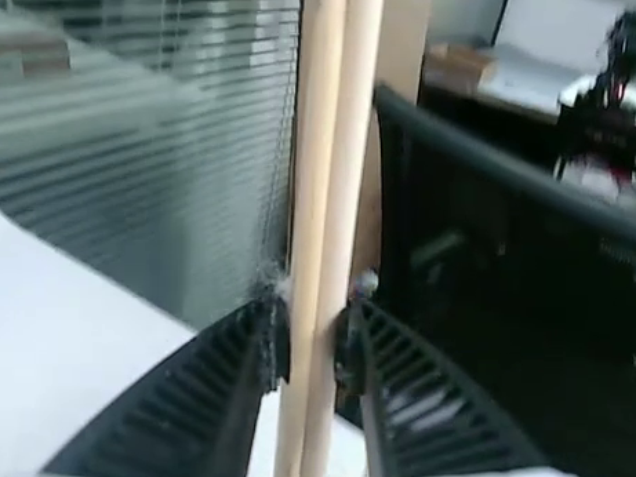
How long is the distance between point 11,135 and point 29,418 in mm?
464

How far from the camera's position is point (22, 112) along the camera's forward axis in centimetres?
78.1

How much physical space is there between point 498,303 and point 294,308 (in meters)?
0.54

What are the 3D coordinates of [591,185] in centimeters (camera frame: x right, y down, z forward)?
(52.9, -10.3, 118.8)

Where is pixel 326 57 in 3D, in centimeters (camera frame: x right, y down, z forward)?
(0.2, -3.4, 11.6)

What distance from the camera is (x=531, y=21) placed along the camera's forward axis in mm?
1882

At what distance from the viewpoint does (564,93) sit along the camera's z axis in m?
1.11

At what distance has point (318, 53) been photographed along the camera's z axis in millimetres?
116

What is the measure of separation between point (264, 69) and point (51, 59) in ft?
1.35

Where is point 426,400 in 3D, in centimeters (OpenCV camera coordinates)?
(1.7, 2.6, 9.9)

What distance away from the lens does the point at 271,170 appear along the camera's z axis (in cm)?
122.9

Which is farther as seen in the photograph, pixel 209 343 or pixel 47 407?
pixel 47 407

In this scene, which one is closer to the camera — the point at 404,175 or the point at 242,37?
the point at 404,175

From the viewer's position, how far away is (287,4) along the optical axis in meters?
1.10

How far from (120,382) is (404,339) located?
0.40m

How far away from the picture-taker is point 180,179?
3.435 feet

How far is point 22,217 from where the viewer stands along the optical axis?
2.710 feet

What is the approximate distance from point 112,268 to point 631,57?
35.15 inches

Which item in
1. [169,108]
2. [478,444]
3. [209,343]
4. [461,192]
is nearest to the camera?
[478,444]

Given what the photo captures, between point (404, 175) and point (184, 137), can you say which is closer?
point (404, 175)

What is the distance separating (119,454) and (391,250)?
661 mm

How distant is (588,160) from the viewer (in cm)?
121.6

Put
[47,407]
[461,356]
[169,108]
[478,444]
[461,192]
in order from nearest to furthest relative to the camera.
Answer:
[478,444] < [47,407] < [461,192] < [461,356] < [169,108]
